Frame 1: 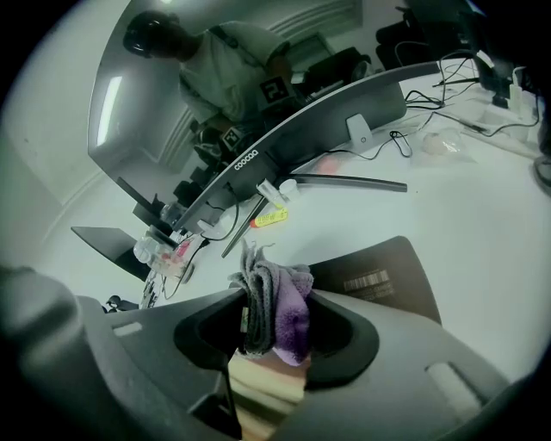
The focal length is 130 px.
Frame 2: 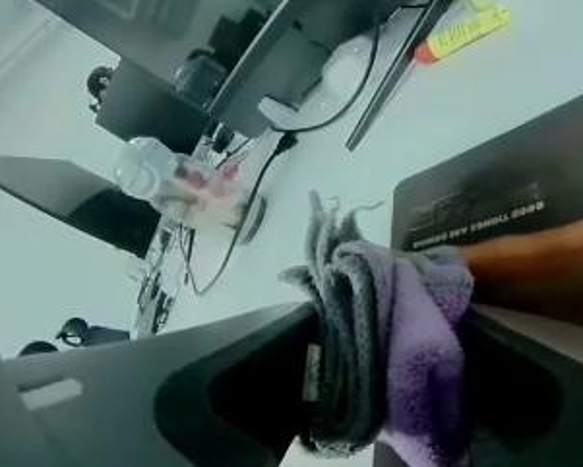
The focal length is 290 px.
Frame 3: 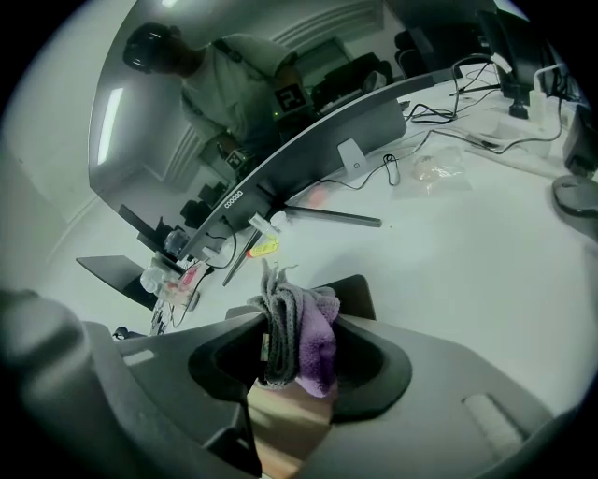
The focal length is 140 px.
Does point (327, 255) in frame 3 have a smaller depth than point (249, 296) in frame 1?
nope
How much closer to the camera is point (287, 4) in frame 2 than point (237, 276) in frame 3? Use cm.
10.1
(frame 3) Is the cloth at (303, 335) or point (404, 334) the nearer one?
point (404, 334)
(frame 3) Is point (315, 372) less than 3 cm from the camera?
nope
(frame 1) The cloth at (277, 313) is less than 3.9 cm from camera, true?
nope
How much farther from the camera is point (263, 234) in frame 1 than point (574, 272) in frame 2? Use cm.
16.1
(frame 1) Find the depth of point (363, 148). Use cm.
19.3
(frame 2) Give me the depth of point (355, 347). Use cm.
8.7
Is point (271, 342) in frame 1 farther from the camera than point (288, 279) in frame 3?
nope
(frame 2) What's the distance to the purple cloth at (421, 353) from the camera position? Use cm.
7.3
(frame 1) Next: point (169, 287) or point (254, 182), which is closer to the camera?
point (254, 182)
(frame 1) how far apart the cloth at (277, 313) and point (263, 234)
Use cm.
16.3
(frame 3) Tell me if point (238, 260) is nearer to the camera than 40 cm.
yep
